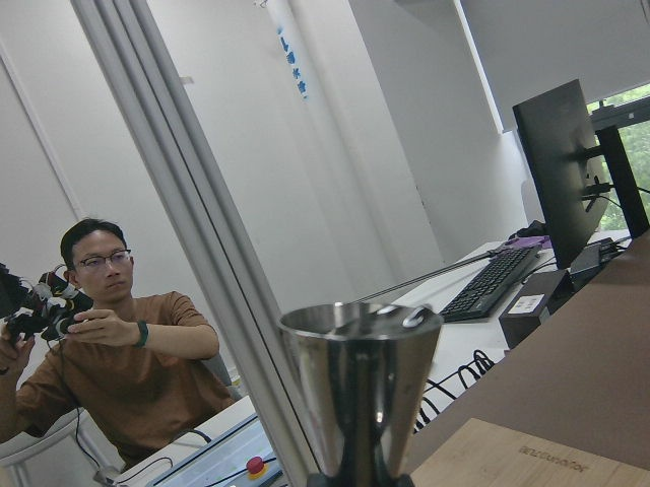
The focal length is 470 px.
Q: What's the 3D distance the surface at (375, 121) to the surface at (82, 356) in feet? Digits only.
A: 5.7
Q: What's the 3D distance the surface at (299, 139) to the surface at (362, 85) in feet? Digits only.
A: 2.0
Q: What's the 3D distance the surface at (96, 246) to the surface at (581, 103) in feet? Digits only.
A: 4.4
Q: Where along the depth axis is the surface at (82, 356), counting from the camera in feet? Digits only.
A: 4.4
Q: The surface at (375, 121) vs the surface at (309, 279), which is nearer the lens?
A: surface at (375, 121)
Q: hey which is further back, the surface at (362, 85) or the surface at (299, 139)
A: surface at (299, 139)
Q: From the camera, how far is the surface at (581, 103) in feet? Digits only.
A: 3.8
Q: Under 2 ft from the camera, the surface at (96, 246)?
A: No.
